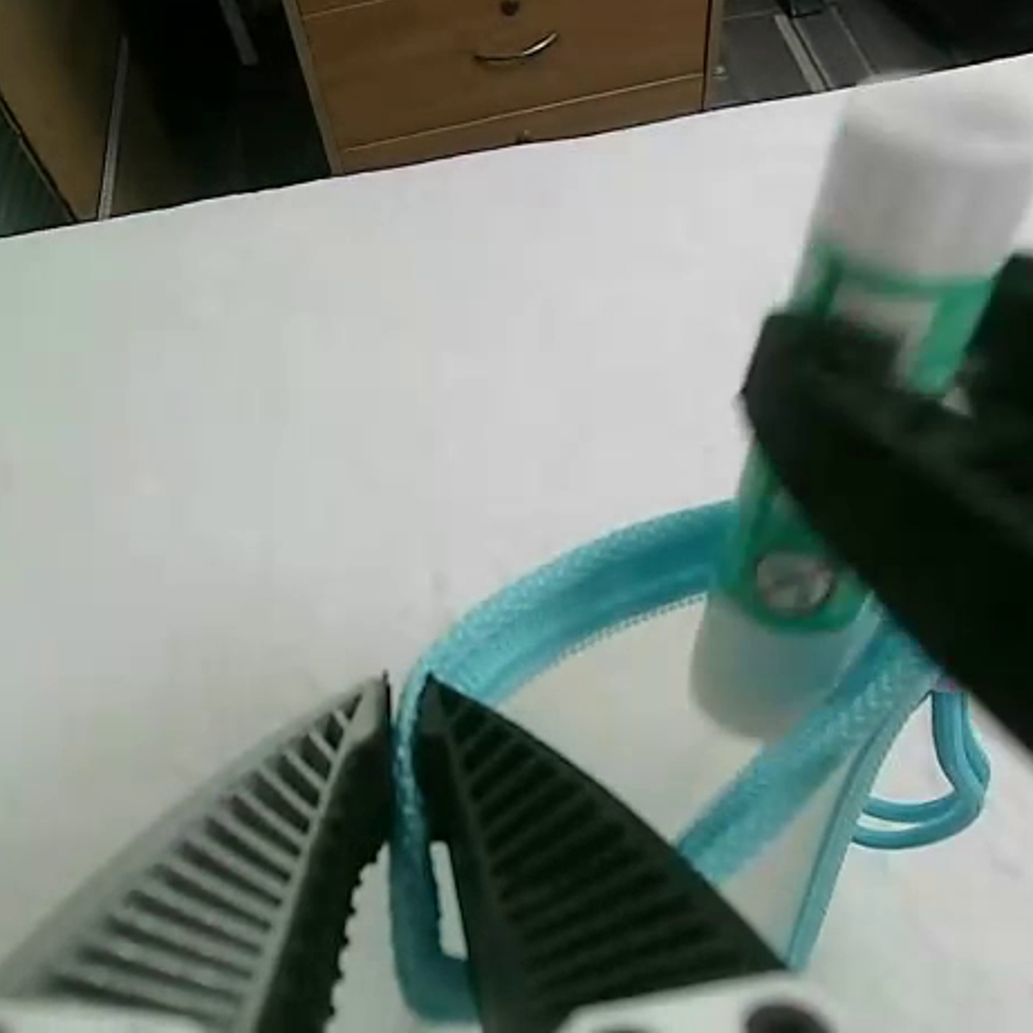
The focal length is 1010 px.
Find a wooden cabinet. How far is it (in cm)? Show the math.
Location: (498, 34)
Edge pixels: (303, 66), (711, 66)
Size in the image = 711 − 303 = 408 px
Real size ≈ 49.4 cm
Distance from the camera = focal length × real size / size in the image = 1010 × 49.4 / 408 = 122.3 cm
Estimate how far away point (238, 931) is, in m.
0.09
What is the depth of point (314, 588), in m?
0.36
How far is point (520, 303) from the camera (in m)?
0.41
